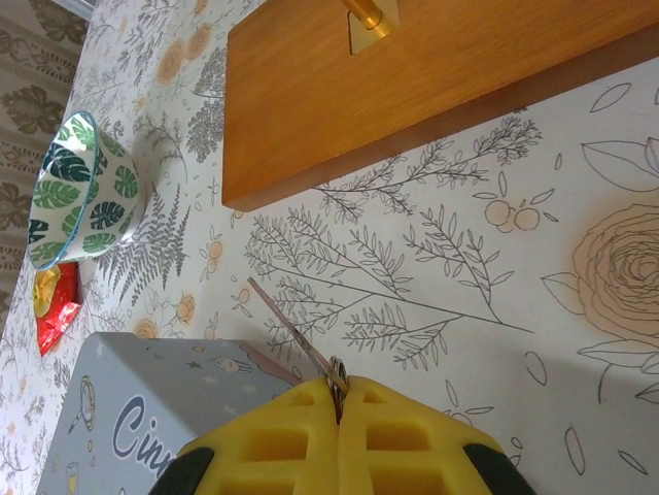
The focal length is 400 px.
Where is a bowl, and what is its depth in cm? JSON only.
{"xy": [88, 198], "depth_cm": 26.1}
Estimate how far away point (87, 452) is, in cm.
15.0
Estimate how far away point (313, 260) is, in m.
0.198
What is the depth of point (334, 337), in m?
0.182
